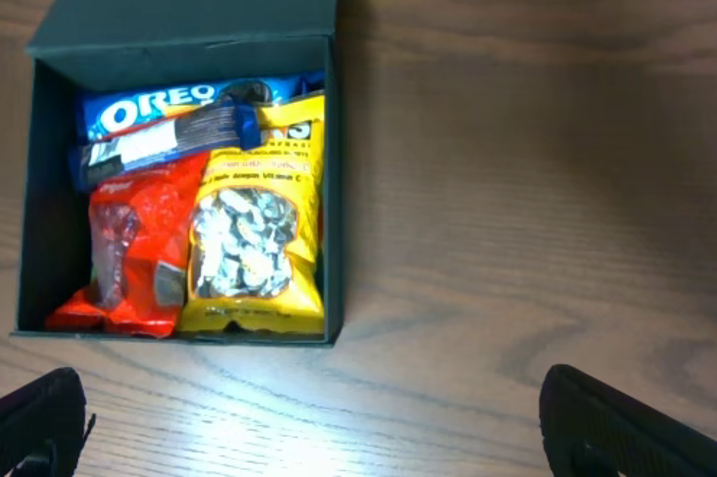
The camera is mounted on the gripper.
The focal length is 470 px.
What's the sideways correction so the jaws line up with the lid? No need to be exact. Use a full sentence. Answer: Compared with the fingertips, the lid sits off to the side by 5 in to the left.
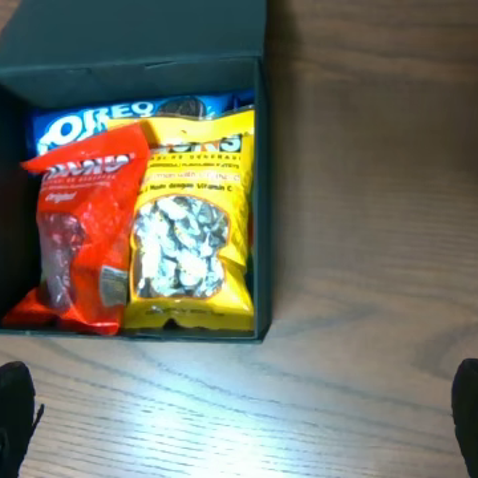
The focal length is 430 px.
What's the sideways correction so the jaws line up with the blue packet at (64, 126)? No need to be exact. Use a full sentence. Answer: Compared with the fingertips, the blue packet at (64, 126) sits off to the side by 5 in to the left.
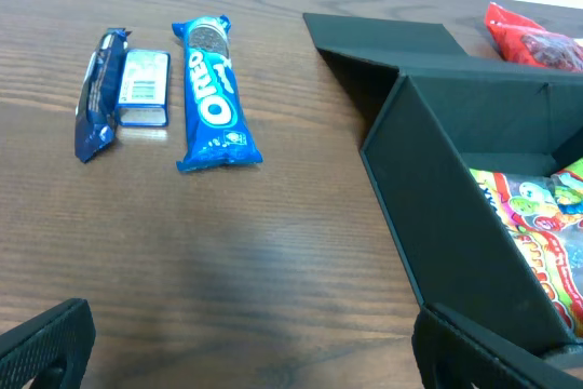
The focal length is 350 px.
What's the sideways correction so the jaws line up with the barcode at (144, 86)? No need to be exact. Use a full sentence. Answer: Compared with the fingertips, the barcode at (144, 86) sits off to the side by 3 in to the left.
